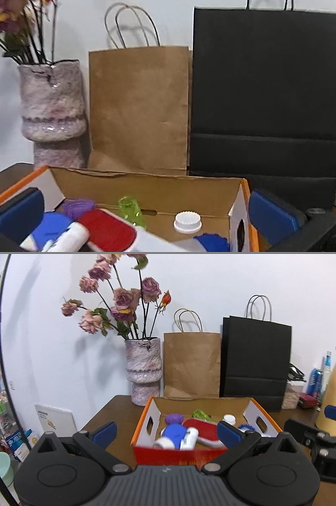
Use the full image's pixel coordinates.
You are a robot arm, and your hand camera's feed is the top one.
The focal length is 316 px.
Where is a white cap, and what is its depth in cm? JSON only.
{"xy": [188, 220], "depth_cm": 43.8}
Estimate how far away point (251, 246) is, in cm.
28.7
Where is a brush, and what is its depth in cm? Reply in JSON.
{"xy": [109, 230], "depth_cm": 36.2}
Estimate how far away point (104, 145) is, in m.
0.611
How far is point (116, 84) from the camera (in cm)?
58.3
